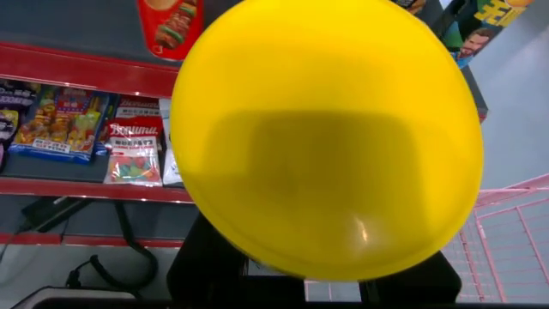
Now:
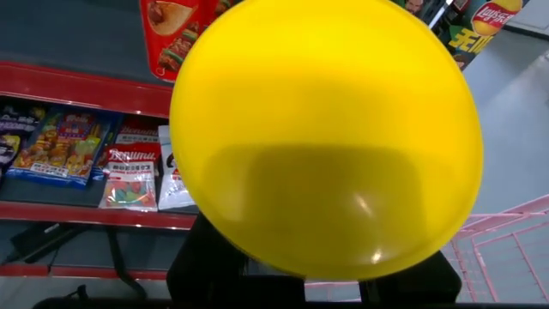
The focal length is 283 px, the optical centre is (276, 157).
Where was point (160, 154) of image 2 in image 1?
[162, 128]
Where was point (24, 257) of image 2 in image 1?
[36, 227]
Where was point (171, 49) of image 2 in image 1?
[169, 25]
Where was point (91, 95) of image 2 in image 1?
[86, 76]
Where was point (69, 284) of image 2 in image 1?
[82, 251]
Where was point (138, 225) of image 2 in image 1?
[143, 199]
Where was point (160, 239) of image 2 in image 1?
[166, 210]
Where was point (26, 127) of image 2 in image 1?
[23, 101]
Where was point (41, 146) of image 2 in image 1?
[40, 121]
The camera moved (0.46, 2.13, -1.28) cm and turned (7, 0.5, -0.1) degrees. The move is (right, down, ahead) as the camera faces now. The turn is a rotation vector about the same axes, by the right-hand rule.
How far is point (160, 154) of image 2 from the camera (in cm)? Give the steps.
Match in image 1: (162, 128)
Lens distortion: small
Corrected for the turn = (162, 128) rotated by (-7, -0.5, 0.1) degrees = (160, 162)
Disparity in y = 162 − 154 = 8 px, too small to triangulate
Estimated depth ≈ 71.7 cm
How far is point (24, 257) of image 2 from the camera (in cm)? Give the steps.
Match in image 1: (36, 227)
Lens distortion: small
Corrected for the turn = (36, 227) rotated by (-7, -0.5, 0.1) degrees = (22, 265)
Disparity in y = 265 − 257 = 8 px, too small to triangulate
Estimated depth ≈ 87.1 cm
